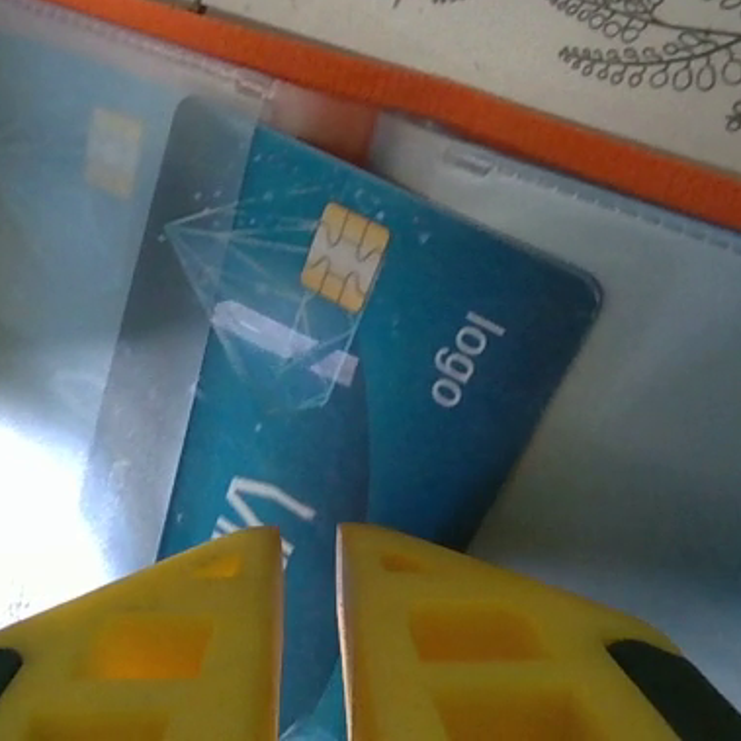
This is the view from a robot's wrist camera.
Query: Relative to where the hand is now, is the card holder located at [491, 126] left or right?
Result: Right.
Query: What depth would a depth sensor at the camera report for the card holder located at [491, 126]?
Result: 86 millimeters.
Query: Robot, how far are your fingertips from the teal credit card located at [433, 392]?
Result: 26 millimeters.
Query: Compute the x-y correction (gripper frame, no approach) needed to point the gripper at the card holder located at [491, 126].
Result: Right by 20 millimeters; up by 50 millimeters.
